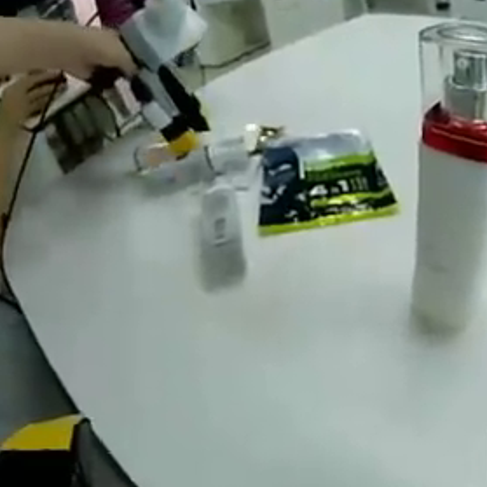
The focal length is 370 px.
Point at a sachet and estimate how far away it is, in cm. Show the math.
Pixel: (327, 182)
Endpoints: (260, 188), (381, 170)
Size in pixels = sqrt((381 - 260)^2 + (188 - 170)^2) = 122 px
True size ≈ 11.7 cm
Distance = focal length * true size / size in pixels = 370 * 11.7 / 122 = 35.5 cm
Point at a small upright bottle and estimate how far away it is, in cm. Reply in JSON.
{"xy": [222, 236], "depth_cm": 27.3}
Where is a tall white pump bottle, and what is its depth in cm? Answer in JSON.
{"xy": [458, 187], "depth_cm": 14.4}
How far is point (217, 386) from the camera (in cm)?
21.9
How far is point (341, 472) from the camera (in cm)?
16.9
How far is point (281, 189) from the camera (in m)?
0.35
